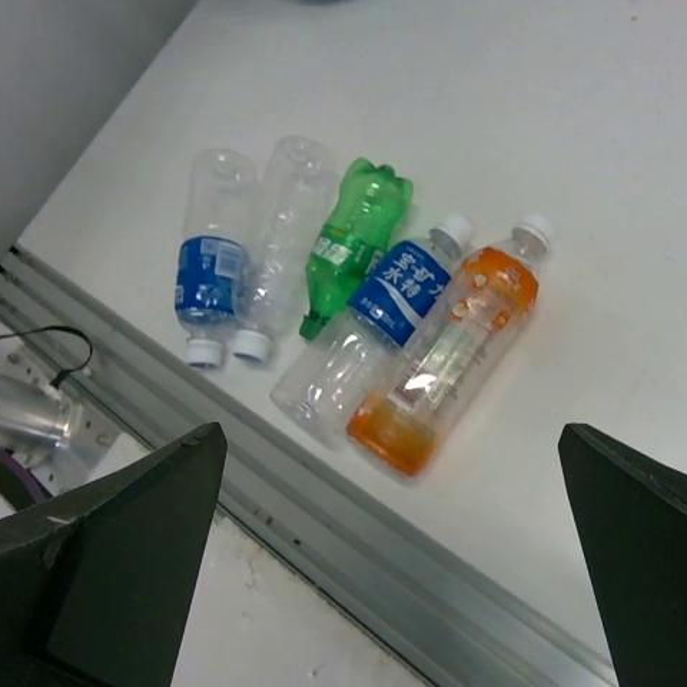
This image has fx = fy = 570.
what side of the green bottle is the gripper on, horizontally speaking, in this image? right
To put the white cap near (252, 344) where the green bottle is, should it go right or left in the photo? right
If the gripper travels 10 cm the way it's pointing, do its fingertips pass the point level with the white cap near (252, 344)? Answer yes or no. no
